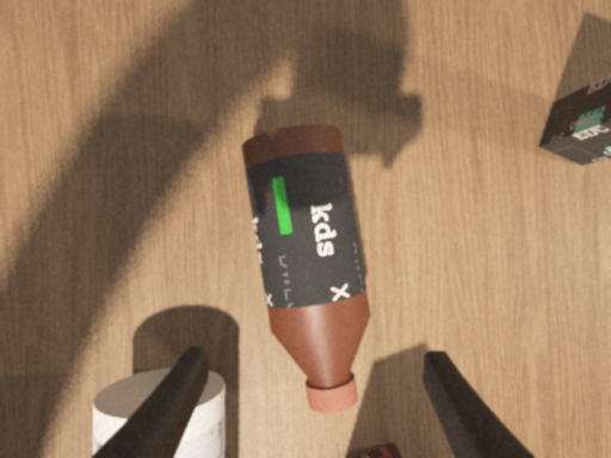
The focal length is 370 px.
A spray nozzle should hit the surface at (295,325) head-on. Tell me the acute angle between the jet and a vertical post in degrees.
30 degrees

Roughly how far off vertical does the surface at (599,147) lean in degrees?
0 degrees

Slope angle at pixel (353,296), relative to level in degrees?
39 degrees

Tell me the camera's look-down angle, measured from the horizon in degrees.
87 degrees

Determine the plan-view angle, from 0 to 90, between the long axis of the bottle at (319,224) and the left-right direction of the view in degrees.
81 degrees

